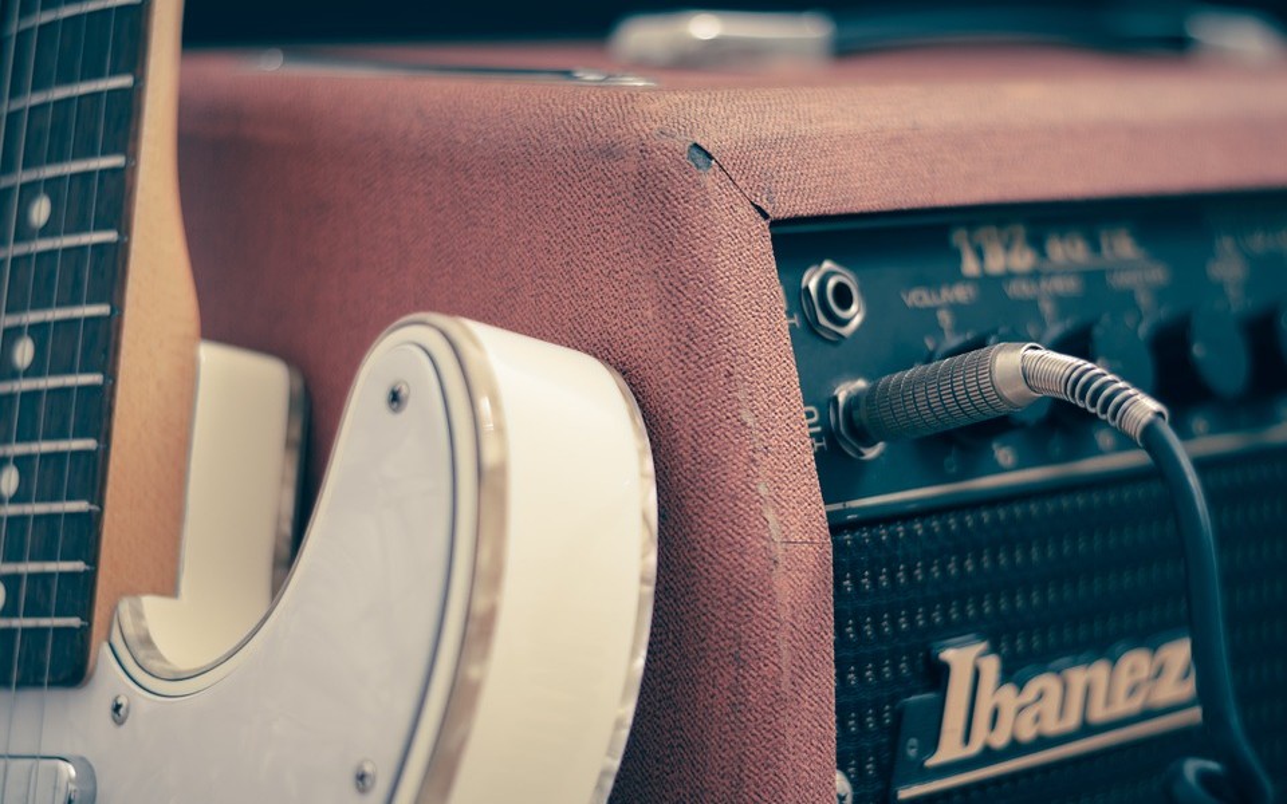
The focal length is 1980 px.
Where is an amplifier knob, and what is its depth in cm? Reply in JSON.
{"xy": [1201, 357], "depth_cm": 40.7}
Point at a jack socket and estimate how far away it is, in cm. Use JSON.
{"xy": [831, 300], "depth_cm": 36.7}
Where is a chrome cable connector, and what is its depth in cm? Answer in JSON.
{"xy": [983, 394], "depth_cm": 35.1}
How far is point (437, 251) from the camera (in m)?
0.384
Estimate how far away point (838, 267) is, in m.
0.372
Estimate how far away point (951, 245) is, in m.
0.391
